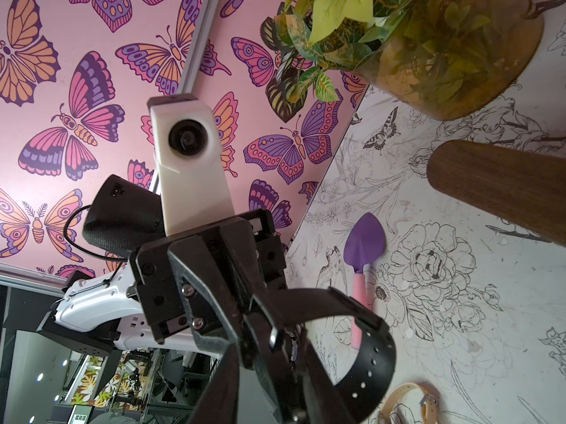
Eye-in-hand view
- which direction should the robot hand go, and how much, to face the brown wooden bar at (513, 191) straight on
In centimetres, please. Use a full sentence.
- Aiming the tool tip at the brown wooden bar at (513, 191) without moving forward requires 18.4 centimeters to the right and 2.0 centimeters up.
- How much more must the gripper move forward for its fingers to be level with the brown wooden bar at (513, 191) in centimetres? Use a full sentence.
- The gripper's remaining advance to be level with the brown wooden bar at (513, 191) is 11.4 centimeters.
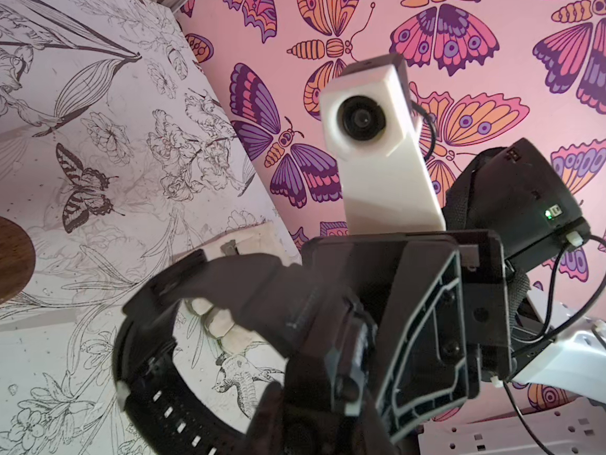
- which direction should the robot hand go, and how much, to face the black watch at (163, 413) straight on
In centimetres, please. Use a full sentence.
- Aiming the tool tip at the black watch at (163, 413) without moving forward requires 5.2 centimeters to the left and 2.4 centimeters down.
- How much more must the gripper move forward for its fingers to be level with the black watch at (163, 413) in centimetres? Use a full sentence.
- The gripper's remaining advance to be level with the black watch at (163, 413) is 1.4 centimeters.
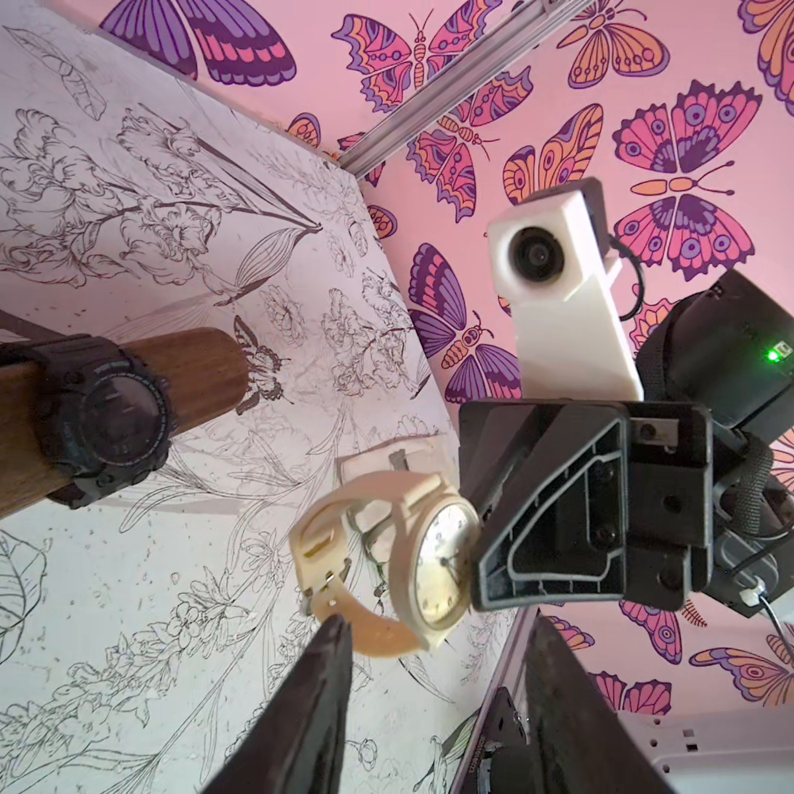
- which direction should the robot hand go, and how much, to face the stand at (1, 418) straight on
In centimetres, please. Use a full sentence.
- Aiming the tool tip at the stand at (1, 418) without moving forward requires 16.2 centimeters to the left and 0.5 centimeters up.
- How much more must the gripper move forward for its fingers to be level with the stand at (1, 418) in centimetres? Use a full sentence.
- The gripper's remaining advance to be level with the stand at (1, 418) is 7.9 centimeters.
